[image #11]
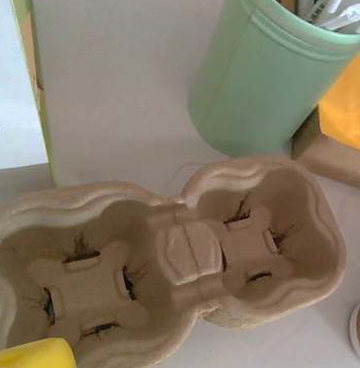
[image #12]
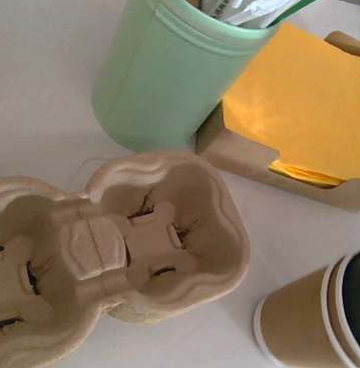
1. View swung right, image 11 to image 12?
yes
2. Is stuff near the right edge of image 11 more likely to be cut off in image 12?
no
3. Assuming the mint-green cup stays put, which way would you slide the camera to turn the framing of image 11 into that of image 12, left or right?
right
